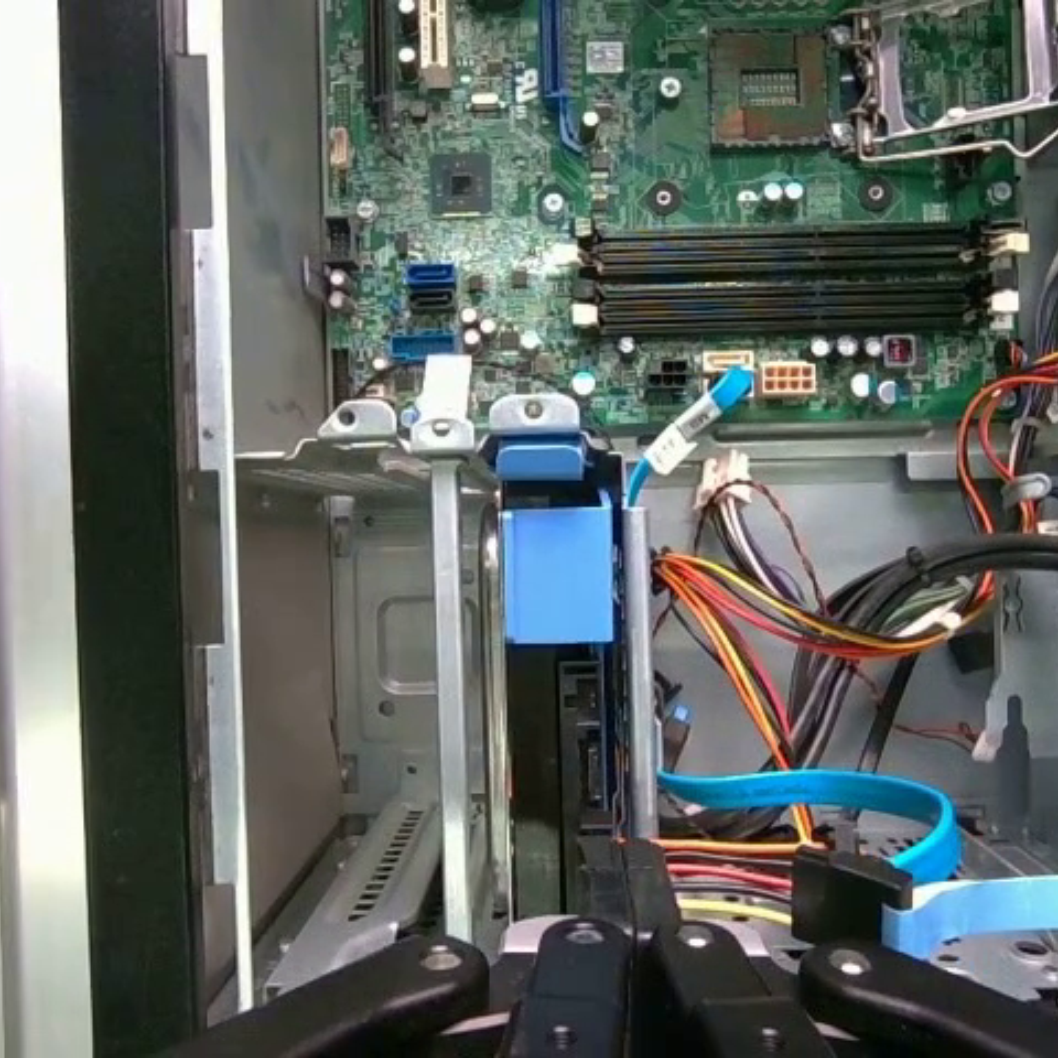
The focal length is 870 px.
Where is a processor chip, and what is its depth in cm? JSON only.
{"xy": [768, 76], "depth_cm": 30.6}
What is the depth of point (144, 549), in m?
0.154
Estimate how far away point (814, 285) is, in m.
0.301
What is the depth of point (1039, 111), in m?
0.285
